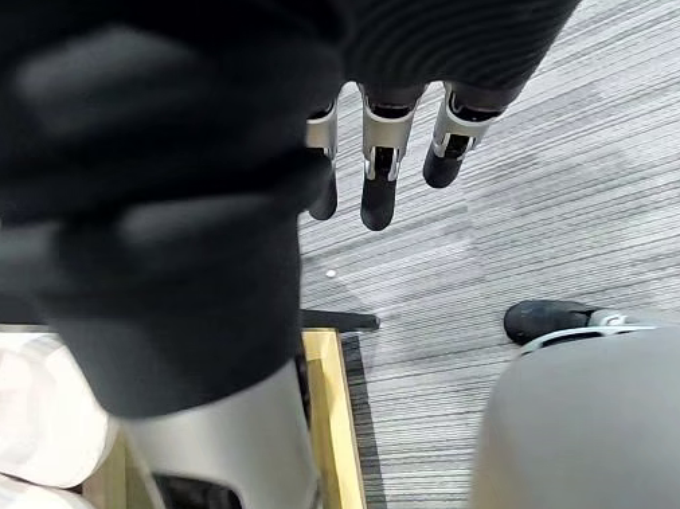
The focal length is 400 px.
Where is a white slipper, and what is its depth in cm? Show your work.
Location: (15, 410)
Endpoints: (22, 333), (22, 477)
Span in pixels = 477 - 333 = 144 px
Physical span ~ 8.6 cm
Distance = focal length * physical span / span in pixels = 400 * 8.6 / 144 = 23.9 cm
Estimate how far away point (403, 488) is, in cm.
57.1
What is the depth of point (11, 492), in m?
0.242
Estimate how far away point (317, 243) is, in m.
0.711
